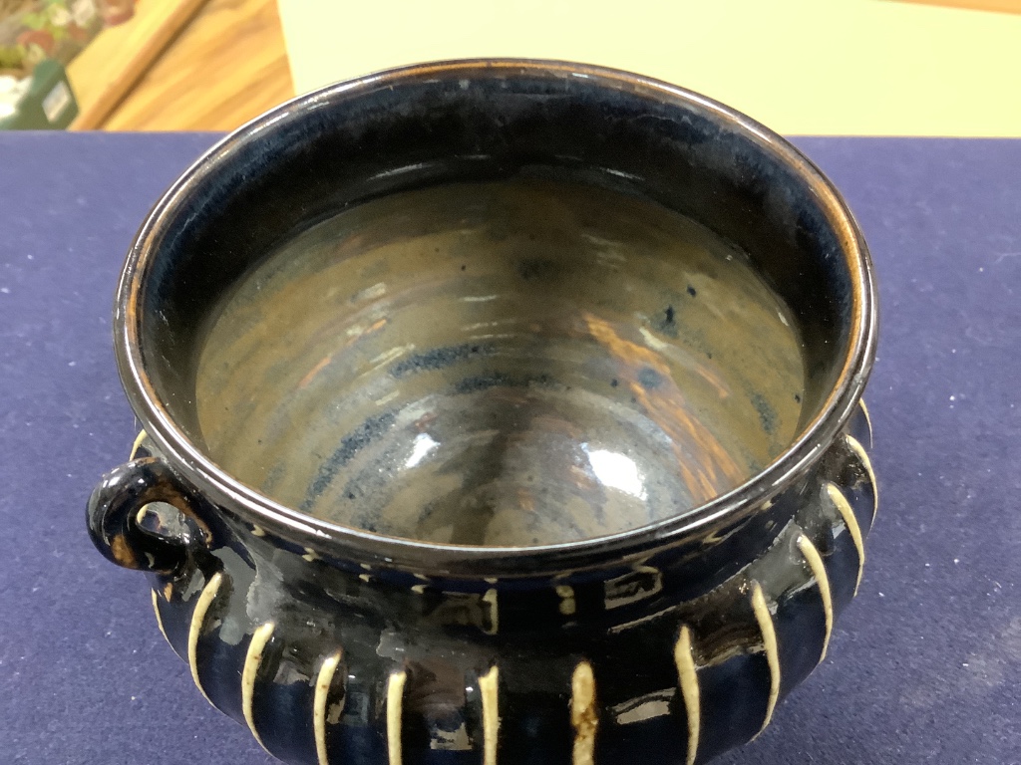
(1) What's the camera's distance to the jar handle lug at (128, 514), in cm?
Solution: Roughly 27.0 centimeters.
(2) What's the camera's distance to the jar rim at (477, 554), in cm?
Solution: Roughly 24.1 centimeters.
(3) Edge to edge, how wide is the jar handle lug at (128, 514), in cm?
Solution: Best guess: 1.9 centimeters.
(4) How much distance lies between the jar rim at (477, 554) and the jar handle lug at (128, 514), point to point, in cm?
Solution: Somewhere around 6.9 centimeters.
